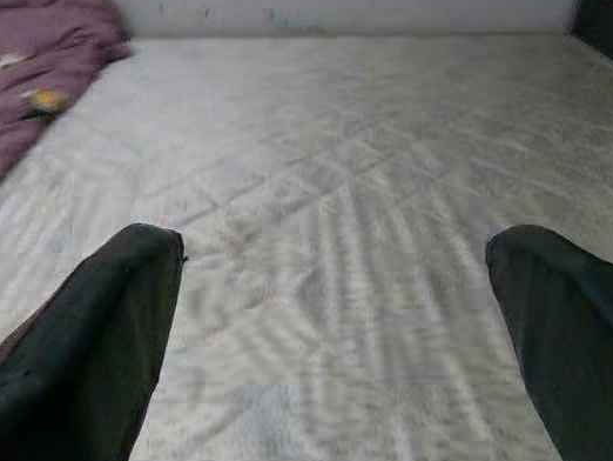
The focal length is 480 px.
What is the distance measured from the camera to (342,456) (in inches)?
16.97

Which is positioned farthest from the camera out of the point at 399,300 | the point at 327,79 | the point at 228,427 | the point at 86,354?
the point at 327,79

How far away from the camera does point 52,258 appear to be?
0.631 meters

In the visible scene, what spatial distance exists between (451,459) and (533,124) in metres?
0.709

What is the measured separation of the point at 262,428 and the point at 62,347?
42.5 centimetres

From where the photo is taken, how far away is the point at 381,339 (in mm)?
529

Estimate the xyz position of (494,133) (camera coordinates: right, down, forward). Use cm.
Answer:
(35.2, -18.1, 89.3)

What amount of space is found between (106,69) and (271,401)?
97.2 centimetres

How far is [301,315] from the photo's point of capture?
1.818ft

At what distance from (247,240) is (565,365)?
0.590m

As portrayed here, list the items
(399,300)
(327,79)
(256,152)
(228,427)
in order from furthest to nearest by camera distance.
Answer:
1. (327,79)
2. (256,152)
3. (399,300)
4. (228,427)

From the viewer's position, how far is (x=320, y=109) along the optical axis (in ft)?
3.161

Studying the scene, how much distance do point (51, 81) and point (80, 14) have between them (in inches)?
11.38

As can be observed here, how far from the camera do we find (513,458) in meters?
0.431

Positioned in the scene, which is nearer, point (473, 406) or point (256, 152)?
point (473, 406)

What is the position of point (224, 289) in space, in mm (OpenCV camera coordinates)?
(-100, 72, 586)

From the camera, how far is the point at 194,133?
887 mm

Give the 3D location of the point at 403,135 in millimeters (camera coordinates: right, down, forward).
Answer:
(179, -175, 883)

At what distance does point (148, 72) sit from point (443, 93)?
682mm

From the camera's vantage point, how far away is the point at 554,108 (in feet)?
3.186

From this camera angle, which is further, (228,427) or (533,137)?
(533,137)

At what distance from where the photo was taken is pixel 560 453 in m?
0.083

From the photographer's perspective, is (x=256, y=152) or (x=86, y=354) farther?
(x=256, y=152)
